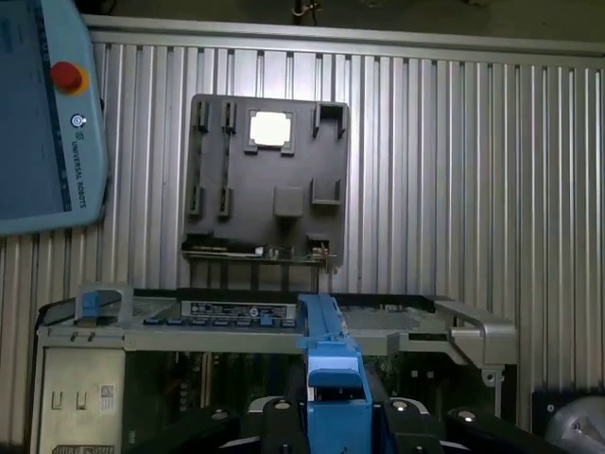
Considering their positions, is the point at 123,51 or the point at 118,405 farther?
the point at 123,51

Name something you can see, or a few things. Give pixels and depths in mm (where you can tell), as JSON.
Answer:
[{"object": "teach pendant", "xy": [43, 113], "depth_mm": 442}, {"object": "grey fixture tray", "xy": [269, 180]}]

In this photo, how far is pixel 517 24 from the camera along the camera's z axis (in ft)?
4.612

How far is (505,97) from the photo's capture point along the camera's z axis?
0.513m

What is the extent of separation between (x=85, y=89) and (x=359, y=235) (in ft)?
1.247

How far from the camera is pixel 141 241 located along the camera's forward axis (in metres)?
0.473

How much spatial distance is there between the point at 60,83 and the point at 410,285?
49.0cm

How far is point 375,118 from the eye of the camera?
1.636 ft

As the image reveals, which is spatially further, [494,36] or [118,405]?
[494,36]

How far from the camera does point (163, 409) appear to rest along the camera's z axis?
1.342 feet

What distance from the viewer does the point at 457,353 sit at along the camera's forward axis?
33.9cm

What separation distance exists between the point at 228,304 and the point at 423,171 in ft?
1.011

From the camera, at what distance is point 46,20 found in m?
0.435

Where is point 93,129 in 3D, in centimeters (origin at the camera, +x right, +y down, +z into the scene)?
(-24.9, -12.2, 44.0)

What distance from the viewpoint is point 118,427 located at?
0.310 meters

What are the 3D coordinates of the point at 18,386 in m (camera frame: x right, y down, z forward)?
(-0.359, 0.196, 0.466)

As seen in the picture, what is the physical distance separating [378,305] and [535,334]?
22.9 cm
